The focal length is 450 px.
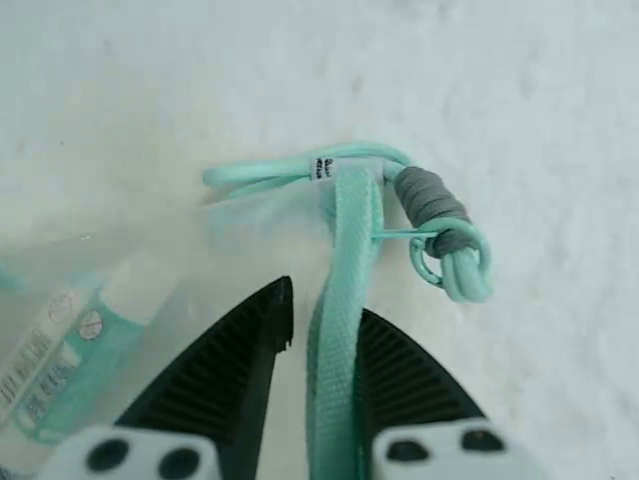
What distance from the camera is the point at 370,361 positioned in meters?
0.100

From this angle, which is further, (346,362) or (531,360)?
(531,360)

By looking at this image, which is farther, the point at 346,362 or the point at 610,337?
the point at 610,337

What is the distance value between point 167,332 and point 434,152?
12.2cm

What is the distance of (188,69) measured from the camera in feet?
0.643

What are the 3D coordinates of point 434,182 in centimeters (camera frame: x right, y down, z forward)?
(3.5, -1.9, 14.9)

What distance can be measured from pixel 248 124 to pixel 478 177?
0.322 feet

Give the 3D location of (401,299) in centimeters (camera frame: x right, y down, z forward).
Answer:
(2.9, 2.3, 17.8)

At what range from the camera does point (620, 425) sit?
6.49 inches

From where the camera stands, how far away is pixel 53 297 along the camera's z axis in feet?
0.491

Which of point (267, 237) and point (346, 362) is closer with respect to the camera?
point (346, 362)

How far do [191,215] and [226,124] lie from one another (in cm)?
5.1

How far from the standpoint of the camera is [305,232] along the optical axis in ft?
0.511

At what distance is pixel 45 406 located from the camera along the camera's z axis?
0.458 feet

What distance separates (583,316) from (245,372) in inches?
5.43

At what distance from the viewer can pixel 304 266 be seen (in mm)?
154

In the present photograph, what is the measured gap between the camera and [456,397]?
86 mm
